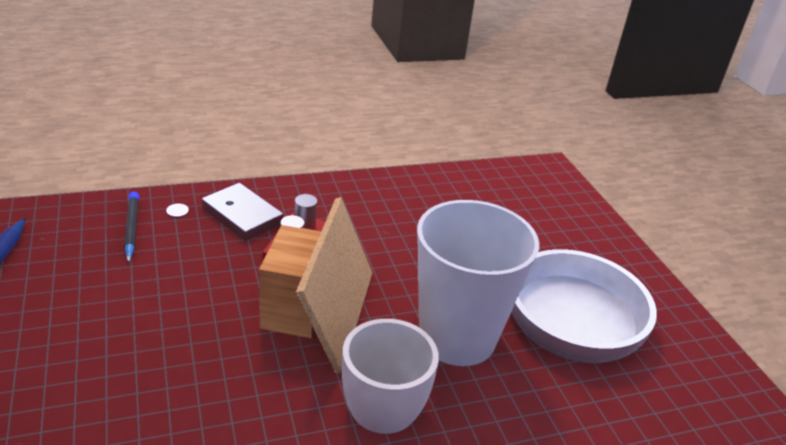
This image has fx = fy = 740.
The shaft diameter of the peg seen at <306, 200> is 1.9cm.
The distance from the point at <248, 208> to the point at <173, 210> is 6.8cm.
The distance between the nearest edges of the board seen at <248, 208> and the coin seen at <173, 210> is 1.3cm.
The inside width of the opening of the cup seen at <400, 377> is 5.5cm.
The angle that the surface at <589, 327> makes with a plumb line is 90°.
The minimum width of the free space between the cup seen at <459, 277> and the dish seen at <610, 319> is 1.4cm.
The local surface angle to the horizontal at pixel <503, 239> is 82°.
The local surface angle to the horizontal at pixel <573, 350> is 82°.
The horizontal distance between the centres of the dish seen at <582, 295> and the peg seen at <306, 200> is 24.4cm.
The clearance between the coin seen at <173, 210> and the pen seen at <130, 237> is 2.4cm.
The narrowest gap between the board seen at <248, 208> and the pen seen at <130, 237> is 5.6cm.
